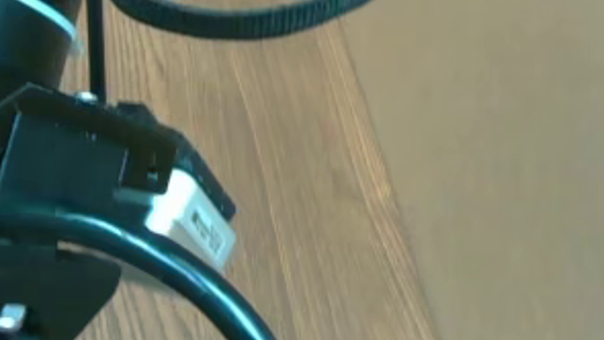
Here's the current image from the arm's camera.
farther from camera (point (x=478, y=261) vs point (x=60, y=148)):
point (x=478, y=261)
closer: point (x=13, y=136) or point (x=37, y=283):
point (x=13, y=136)
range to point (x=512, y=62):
620 mm
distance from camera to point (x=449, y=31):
692 mm
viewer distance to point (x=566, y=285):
541 mm
